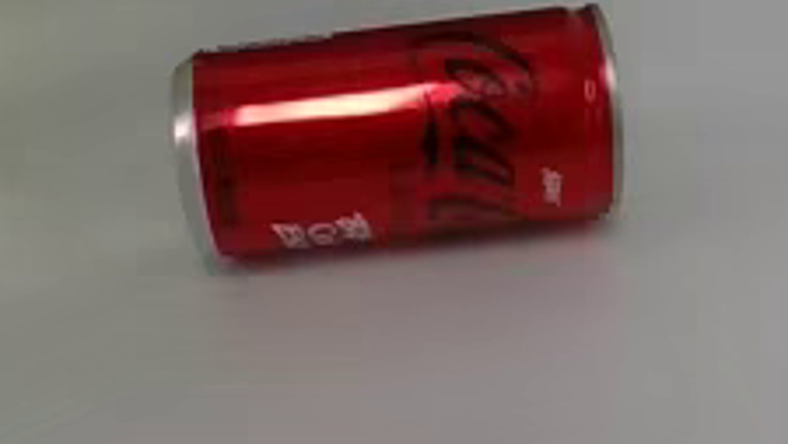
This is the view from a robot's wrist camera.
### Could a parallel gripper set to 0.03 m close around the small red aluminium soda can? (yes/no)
no

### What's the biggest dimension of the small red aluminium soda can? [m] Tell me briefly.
Approximately 0.102 m.

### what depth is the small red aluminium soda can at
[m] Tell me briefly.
About 0.321 m from the camera.

